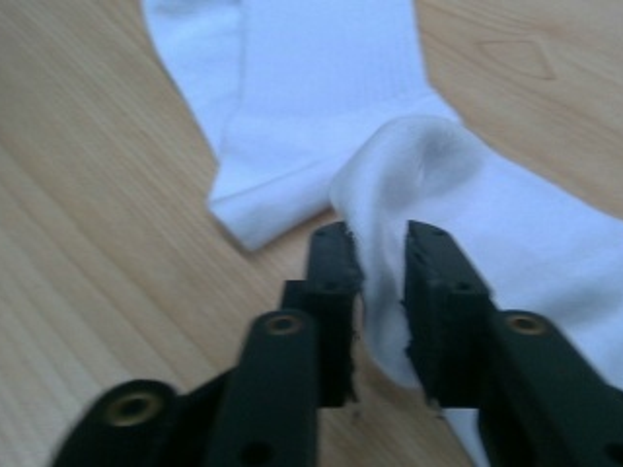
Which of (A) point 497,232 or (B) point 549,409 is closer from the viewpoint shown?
(B) point 549,409

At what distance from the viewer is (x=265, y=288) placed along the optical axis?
14.4 centimetres

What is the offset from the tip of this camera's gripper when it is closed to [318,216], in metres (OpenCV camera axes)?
(-0.014, -0.014, 0.034)

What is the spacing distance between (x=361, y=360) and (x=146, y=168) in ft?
0.380

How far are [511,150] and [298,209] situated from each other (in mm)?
75

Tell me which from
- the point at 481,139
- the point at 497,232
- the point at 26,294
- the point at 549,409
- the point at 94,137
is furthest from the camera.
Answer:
the point at 94,137

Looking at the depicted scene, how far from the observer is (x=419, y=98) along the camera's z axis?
15.1 centimetres

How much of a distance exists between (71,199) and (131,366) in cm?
7.8

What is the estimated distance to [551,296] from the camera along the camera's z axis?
0.097 metres

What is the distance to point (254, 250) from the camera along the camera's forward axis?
0.150m

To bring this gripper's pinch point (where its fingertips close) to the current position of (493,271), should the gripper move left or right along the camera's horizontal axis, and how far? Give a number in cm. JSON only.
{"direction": "right", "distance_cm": 3.2}

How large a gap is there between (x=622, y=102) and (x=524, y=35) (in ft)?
0.144

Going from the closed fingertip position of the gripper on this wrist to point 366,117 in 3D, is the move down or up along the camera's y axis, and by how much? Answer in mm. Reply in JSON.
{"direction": "up", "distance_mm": 50}

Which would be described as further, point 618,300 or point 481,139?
point 481,139

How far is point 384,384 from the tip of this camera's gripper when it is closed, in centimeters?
3.8

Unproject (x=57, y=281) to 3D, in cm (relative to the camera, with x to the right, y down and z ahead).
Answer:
(-9.6, 1.8, 16.6)

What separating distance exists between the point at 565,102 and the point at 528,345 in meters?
0.116

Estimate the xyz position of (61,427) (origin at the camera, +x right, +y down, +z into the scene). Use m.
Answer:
(-0.082, 0.064, 0.143)

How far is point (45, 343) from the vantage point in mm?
157

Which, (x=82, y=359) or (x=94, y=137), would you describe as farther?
(x=94, y=137)

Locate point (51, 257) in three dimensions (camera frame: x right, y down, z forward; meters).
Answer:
(-0.101, 0.010, 0.171)

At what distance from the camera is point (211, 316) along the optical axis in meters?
0.145

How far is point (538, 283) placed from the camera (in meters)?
0.101

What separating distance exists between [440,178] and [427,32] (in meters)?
0.078

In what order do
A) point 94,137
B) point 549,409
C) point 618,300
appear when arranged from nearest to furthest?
point 549,409
point 618,300
point 94,137

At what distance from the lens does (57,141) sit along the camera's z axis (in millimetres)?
195

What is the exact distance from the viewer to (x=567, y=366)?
58 millimetres
